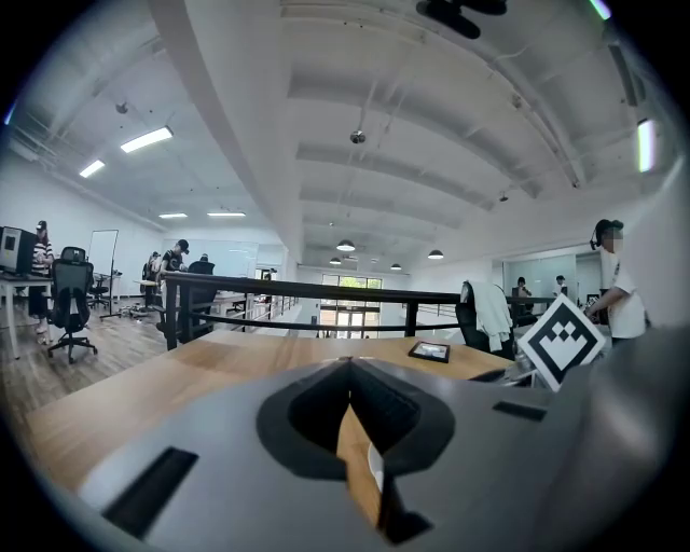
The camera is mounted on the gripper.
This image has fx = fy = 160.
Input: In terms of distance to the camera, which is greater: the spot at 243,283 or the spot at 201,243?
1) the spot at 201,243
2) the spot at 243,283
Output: 1
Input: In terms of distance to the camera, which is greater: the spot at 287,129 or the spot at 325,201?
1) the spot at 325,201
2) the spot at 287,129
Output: 1
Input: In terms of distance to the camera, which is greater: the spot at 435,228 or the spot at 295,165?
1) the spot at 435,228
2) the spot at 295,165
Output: 1
